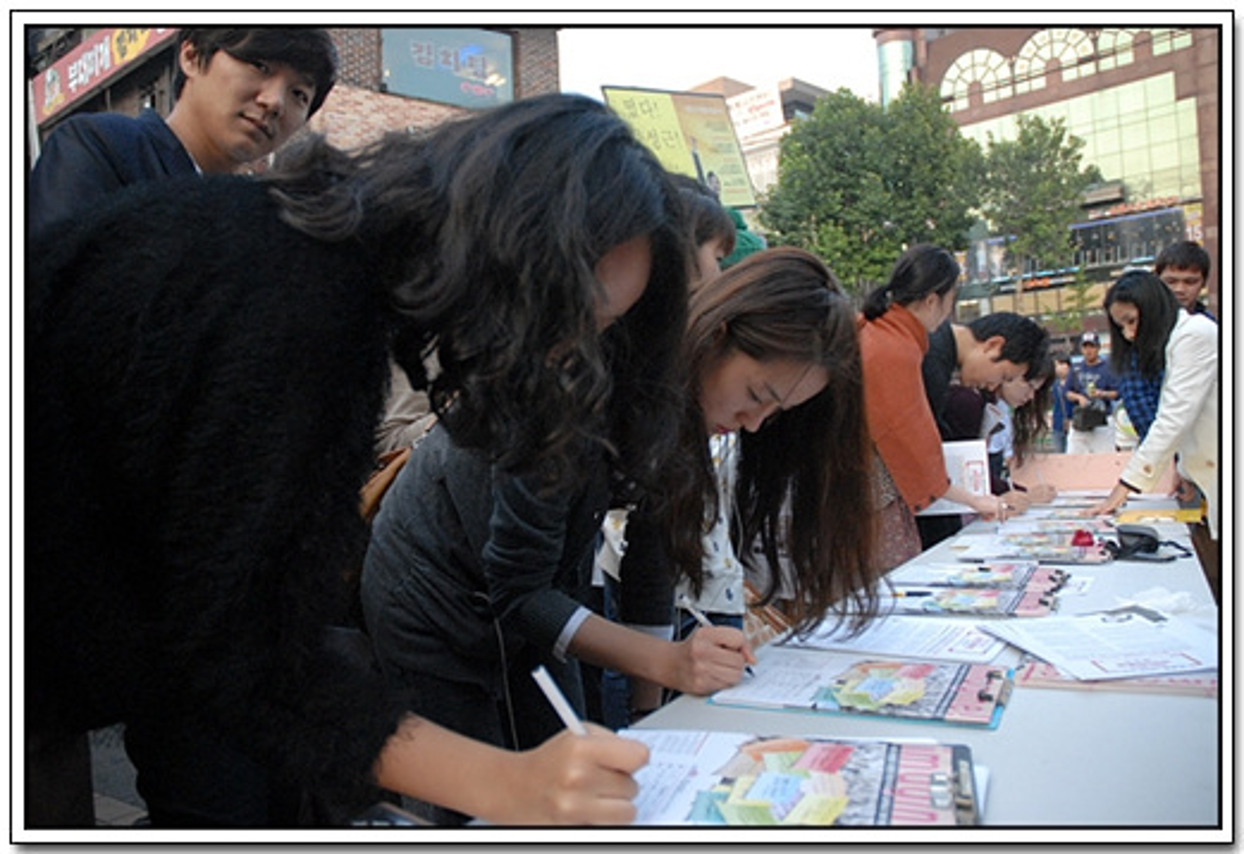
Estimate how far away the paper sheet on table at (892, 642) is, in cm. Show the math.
Edge pixels: (787, 635), (1004, 649)
Real size ≈ 33.7 cm
Size in pixels = √((1004 − 787)² + (649 − 635)²) = 217 px
Focal length ≈ 880 px
Distance from the camera = focal length × real size / size in pixels = 880 × 33.7 / 217 = 136.7 cm
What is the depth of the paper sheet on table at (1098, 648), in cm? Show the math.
Edge pixels: (1008, 645), (1214, 630)
Real size ≈ 30.0 cm
Size in pixels = √((1214 − 1008)² + (645 − 630)²) = 207 px
Distance from the camera = focal length × real size / size in pixels = 880 × 30.0 / 207 = 127.5 cm
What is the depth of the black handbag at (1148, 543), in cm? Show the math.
Edge pixels: (1105, 544), (1190, 551)
Real size ≈ 19.6 cm
Size in pixels = √((1190 − 1105)² + (551 − 544)²) = 85 px
Distance from the camera = focal length × real size / size in pixels = 880 × 19.6 / 85 = 202.9 cm
